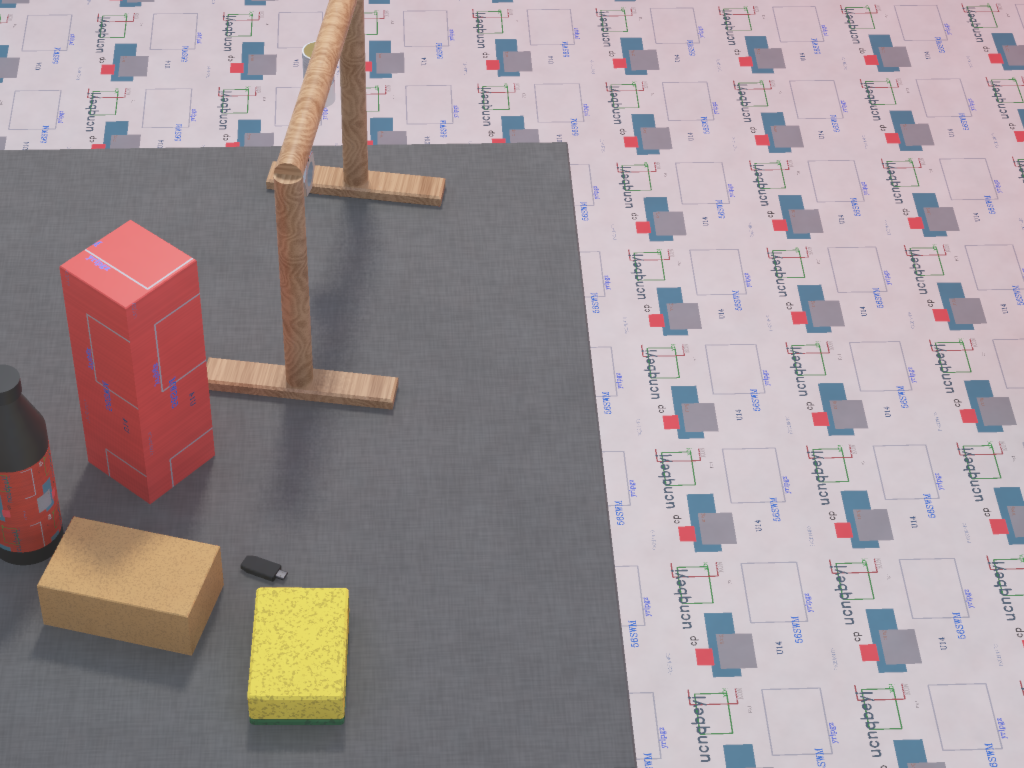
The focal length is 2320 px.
<question>So how far away from us is the box at (139,359) in this picture?</question>
<answer>5.7 feet</answer>
<question>Distance from camera to the plug at (263,568): does it exceed 14 feet?</question>
<answer>no</answer>
<question>From where this photo was taken, how far away is the sponge at (299,656)?</question>
<answer>5.5 feet</answer>
<question>how far away is point (990,60) from the camera in this shot</question>
<answer>12.5 feet</answer>
<question>I'd like the distance from the camera to point (90,345).</question>
<answer>5.7 feet</answer>
<question>Of point (721,682) and point (134,488), which one is farther from the camera?</question>
<answer>point (721,682)</answer>
<question>Which is closer to the camera if you compare point (200,343) and point (73,2)?</question>
<answer>point (200,343)</answer>
